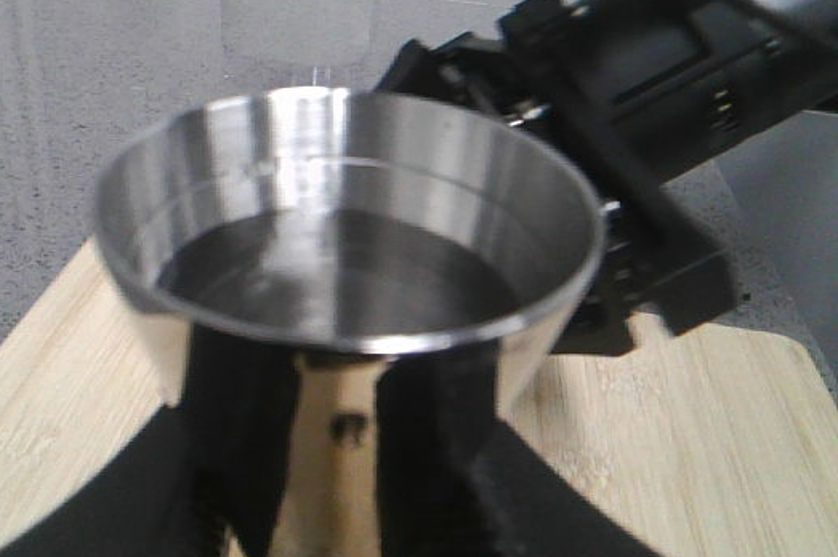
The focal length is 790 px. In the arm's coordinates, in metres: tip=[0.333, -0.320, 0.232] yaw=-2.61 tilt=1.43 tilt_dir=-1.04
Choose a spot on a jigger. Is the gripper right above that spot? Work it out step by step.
Jigger: pixel (369, 263)
Going straight down, the gripper lands at: (323, 400)
Gap right in the image: about 0.005 m
Gap up in the image: about -0.006 m (as if seen from straight overhead; perspective puts the point's pixel above the landing spot)
Image right, in the arm's axes = (cos(yaw), sin(yaw)) = (cos(-2.61), sin(-2.61)) = (-0.862, -0.507)
Image up, in the arm's axes = (-sin(yaw), cos(yaw)) = (0.507, -0.862)
Move = gap right * image right + gap up * image up = 0.005 * (-0.862, -0.507) + (-0.006) * (0.507, -0.862) = (-0.007, 0.003) m
New position = tip + move = (0.333, -0.320) + (-0.007, 0.003) = (0.326, -0.317) m
Distance to move = sqrt((-0.007)^2 + 0.003^2) = 0.008 m
Lined up (within 0.02 m)? 0.008 < 0.02, so yes
